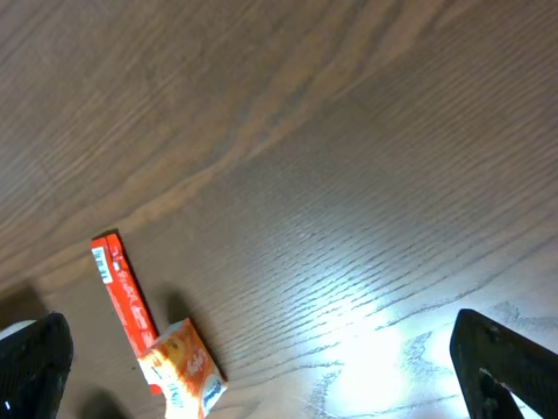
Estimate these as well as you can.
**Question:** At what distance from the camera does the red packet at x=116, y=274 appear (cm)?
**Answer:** 33.7 cm.

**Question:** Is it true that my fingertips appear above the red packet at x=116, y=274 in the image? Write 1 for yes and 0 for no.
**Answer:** 0.

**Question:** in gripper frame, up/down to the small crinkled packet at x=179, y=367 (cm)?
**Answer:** 16.6 cm down.

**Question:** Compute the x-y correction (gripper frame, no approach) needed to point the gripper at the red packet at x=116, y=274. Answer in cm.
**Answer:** 12.5 cm left, 12.3 cm down.

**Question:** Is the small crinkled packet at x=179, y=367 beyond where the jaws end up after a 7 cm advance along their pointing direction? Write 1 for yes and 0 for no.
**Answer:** 1

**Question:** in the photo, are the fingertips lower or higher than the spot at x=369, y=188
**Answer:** Lower.

